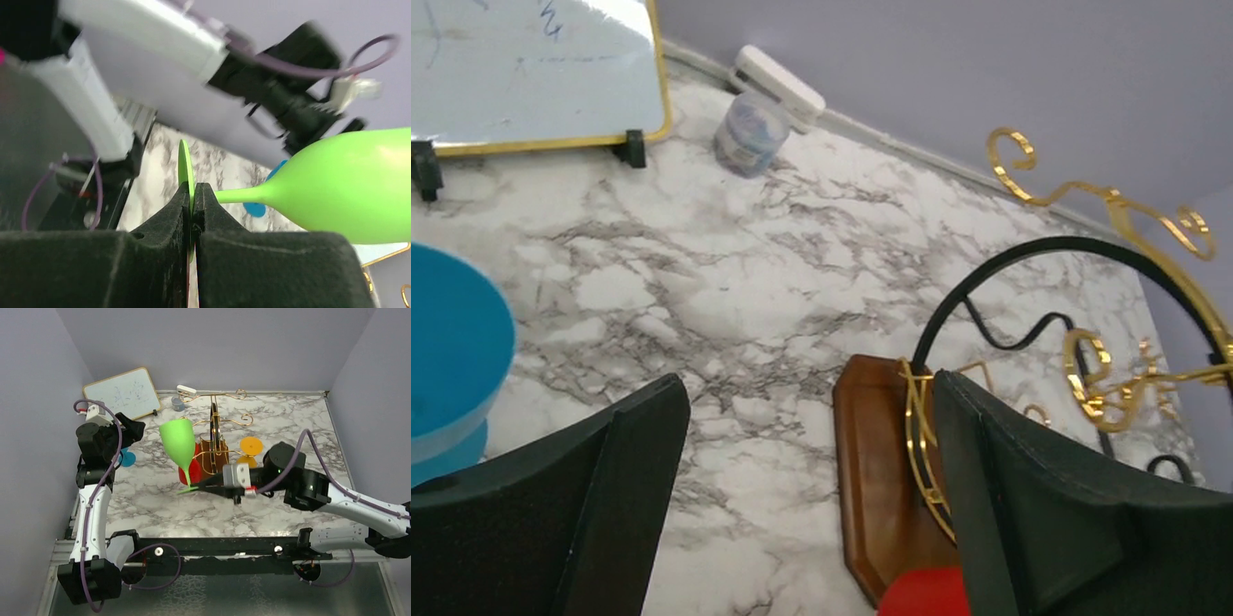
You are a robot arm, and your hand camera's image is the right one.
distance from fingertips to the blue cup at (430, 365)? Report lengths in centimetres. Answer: 22.9 centimetres
